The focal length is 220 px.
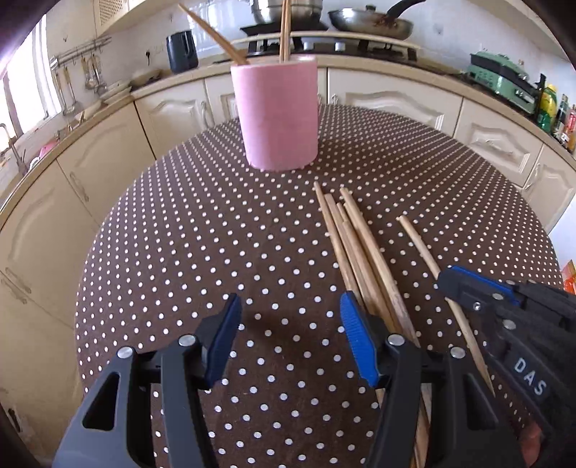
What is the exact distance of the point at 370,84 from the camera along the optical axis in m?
0.468

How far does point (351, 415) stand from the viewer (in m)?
0.085

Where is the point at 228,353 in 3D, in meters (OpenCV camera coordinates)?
(-0.027, 0.049, 0.085)

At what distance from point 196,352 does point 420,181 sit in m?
0.239

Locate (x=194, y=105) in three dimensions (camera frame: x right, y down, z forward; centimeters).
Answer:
(-34.7, -49.4, 64.4)

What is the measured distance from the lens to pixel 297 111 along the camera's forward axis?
0.172 meters

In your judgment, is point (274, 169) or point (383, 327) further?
point (274, 169)

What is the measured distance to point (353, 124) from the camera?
293 millimetres

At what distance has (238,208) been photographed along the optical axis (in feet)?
0.608

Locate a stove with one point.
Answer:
(324, 39)

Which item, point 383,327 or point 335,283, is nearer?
point 383,327

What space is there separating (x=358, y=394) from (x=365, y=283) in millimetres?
67

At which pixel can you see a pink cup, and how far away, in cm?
(275,115), 17.1 cm

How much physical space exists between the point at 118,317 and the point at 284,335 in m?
0.127

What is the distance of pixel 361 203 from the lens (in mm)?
181

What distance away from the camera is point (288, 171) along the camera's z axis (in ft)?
0.708

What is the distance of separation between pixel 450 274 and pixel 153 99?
102.2 cm

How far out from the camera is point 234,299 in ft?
0.359

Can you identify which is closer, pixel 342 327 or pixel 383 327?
pixel 383 327
